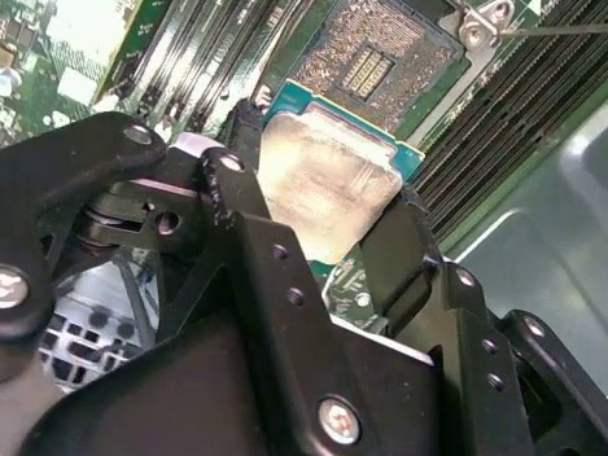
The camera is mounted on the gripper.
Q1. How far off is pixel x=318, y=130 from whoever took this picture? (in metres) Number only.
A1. 0.134

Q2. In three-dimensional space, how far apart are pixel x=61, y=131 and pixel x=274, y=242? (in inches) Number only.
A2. 1.7

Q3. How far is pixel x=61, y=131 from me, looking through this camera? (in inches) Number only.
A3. 3.5

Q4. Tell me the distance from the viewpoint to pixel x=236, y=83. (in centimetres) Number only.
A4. 20.3

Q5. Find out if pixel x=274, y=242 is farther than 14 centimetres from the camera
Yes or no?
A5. no

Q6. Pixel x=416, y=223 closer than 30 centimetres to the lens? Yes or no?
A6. yes

